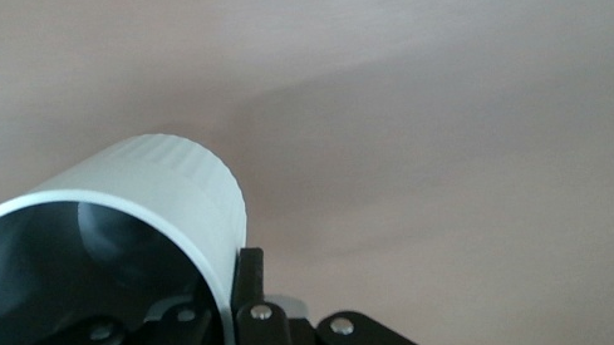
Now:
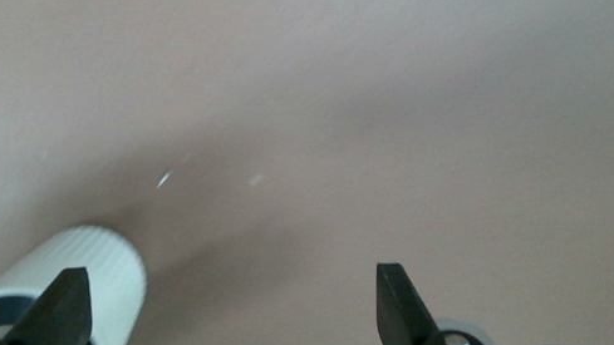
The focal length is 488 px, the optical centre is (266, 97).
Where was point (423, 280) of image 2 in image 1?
out of view
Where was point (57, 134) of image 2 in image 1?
out of view
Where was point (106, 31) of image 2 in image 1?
out of view
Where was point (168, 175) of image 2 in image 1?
out of view
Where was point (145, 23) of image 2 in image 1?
out of view
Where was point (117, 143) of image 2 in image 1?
out of view
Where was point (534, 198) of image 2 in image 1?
out of view
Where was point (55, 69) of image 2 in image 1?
out of view
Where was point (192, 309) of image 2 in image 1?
out of view
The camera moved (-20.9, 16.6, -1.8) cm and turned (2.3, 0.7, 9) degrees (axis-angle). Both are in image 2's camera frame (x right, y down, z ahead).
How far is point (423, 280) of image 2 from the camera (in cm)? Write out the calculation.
Match in image 1: out of view, so can't triangulate
Estimated depth ≈ 32.2 cm
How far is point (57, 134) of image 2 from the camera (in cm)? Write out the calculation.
Match in image 1: out of view, so can't triangulate
Estimated depth ≈ 31.0 cm
